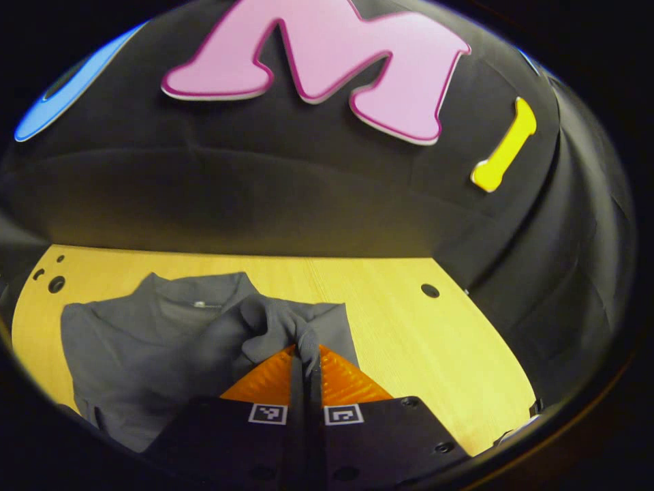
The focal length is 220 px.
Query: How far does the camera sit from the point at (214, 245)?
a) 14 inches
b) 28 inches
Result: a)
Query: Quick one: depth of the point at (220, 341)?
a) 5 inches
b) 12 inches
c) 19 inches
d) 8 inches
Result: d)
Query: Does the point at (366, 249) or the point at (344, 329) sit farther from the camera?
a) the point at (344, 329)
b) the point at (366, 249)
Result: b)
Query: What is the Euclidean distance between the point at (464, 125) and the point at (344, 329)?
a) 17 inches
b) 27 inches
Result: a)
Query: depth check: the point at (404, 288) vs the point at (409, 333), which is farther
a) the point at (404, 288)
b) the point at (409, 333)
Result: a)
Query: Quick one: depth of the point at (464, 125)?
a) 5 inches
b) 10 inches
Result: b)
